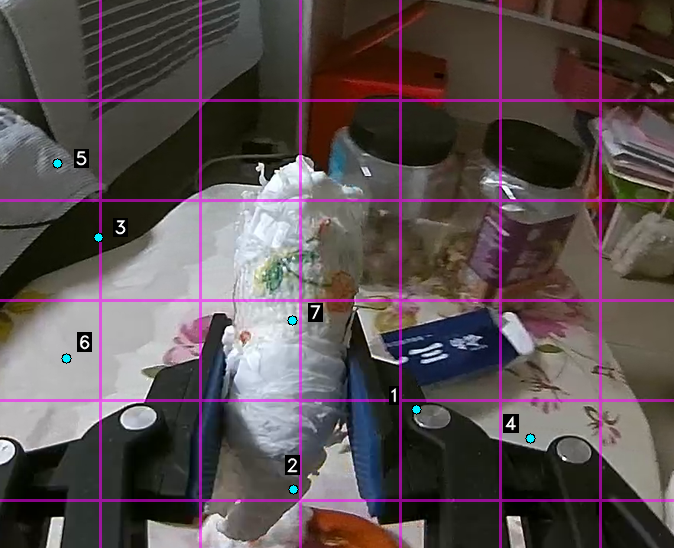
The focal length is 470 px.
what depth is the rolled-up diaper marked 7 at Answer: 98 millimeters.
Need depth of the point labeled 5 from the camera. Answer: 421 millimeters.
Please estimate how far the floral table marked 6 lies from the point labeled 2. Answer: 329 millimeters.
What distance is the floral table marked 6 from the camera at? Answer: 344 millimeters.
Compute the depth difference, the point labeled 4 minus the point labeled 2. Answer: 245 millimeters.
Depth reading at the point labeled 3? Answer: 497 millimeters.
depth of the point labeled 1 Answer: 86 millimeters.
